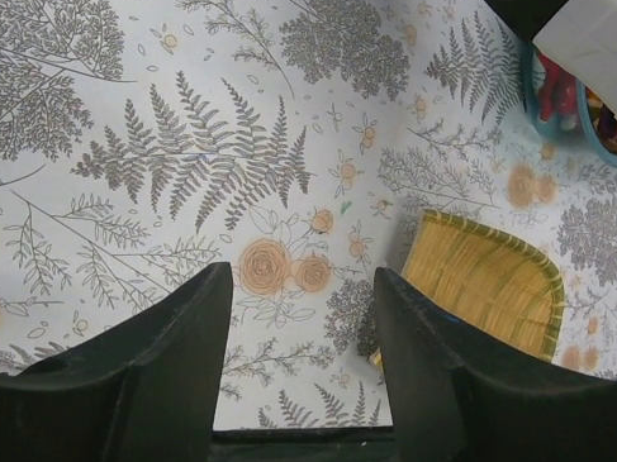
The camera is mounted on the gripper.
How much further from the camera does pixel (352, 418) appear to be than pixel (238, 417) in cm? 5.3
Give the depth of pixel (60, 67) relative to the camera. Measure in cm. 27.2
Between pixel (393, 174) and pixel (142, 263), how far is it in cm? 20.8
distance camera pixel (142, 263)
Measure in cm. 30.4
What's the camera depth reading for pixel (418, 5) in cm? 40.6
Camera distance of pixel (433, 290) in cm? 41.0
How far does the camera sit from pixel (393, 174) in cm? 40.3
